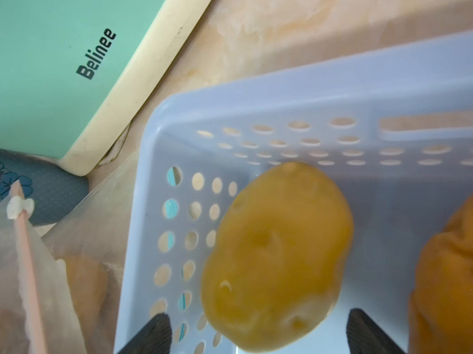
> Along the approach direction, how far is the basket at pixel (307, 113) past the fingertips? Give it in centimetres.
The basket at pixel (307, 113) is 1.5 cm ahead.
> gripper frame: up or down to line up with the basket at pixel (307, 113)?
Move up.
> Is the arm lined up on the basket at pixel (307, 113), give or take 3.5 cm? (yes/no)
no
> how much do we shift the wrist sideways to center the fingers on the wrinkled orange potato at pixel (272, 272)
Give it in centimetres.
It's 0.5 cm to the right.
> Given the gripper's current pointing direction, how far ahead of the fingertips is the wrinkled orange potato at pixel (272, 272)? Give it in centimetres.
About 0.8 cm.
